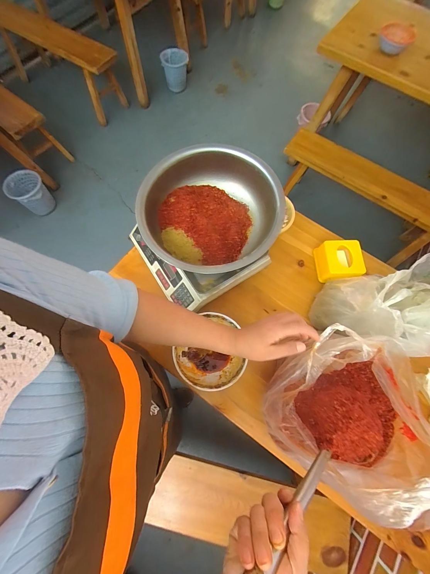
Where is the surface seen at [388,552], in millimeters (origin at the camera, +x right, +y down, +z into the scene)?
(523, 802, 709)

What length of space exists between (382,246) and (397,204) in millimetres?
562

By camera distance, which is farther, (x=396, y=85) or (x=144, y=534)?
(x=396, y=85)

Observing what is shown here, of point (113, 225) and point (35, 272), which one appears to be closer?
point (35, 272)

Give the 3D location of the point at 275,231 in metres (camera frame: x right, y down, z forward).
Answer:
(0.141, -0.130, 0.552)

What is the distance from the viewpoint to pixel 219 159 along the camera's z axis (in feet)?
2.083

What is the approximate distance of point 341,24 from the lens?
113.9cm

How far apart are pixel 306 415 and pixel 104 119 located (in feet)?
7.223

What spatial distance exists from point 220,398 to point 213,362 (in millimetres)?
101

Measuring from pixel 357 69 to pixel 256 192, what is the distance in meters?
1.155

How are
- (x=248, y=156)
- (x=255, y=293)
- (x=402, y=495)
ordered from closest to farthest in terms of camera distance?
(x=402, y=495) < (x=248, y=156) < (x=255, y=293)

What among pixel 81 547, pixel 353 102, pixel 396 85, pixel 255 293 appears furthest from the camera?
pixel 353 102

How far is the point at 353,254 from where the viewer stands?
71.3 centimetres

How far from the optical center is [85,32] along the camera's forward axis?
5.853 feet

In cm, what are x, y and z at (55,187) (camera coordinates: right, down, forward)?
(-108.7, -67.8, 159.4)

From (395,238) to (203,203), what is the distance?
5.311ft

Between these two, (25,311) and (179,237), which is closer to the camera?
(25,311)

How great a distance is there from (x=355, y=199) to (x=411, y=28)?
81.6 cm

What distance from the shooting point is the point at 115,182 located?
5.429 feet

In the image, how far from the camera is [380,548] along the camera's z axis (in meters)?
0.729

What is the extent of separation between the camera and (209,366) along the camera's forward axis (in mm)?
655

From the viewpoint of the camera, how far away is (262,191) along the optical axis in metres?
0.634

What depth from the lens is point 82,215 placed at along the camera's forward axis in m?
1.610
